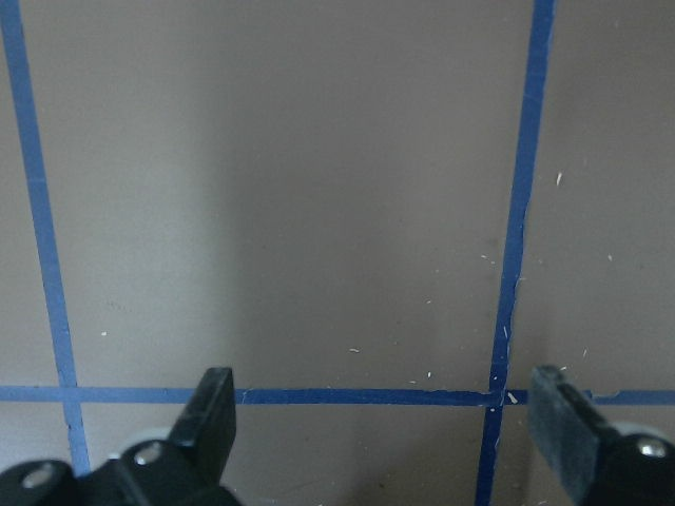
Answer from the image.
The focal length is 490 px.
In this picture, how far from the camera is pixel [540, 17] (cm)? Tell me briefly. About 22.4 centimetres from the camera.
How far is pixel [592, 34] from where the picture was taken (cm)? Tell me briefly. 22.6 centimetres, roughly.
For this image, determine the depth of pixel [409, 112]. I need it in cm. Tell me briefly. About 23.5 centimetres from the camera.
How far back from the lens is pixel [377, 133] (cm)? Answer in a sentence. Its depth is about 23.7 centimetres.
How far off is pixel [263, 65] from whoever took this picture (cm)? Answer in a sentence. It's 22.8 centimetres away.
